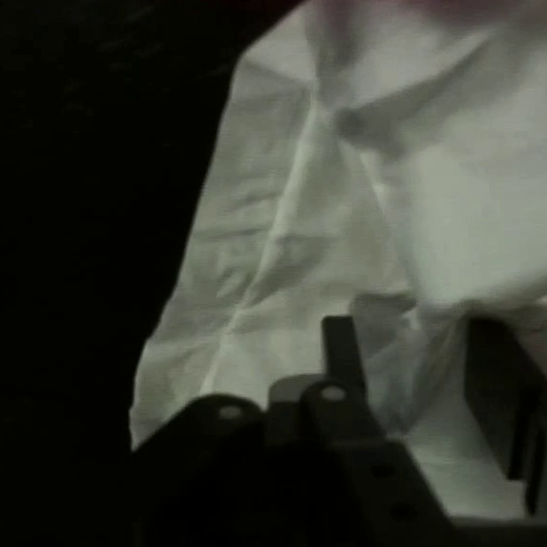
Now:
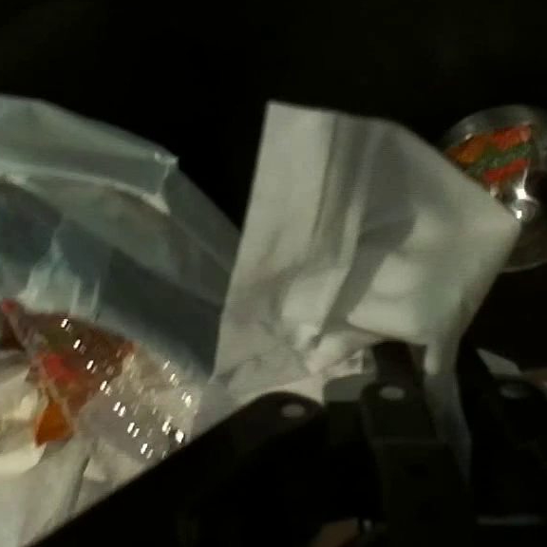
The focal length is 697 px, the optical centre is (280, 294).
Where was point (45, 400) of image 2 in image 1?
out of view
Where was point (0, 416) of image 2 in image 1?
out of view
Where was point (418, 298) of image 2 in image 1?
moved
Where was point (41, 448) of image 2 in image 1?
out of view
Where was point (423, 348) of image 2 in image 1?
on the gripper
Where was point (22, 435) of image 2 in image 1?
out of view
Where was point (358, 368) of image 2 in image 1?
moved
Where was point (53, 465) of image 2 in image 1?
out of view
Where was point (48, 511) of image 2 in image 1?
out of view
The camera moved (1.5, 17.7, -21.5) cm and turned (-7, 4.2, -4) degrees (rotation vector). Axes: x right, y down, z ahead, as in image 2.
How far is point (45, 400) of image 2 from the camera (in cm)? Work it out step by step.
In image 1: out of view, so can't triangulate
Depth ≈ 37.0 cm
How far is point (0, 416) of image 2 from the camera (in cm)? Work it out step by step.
In image 1: out of view, so can't triangulate
Depth ≈ 36.2 cm
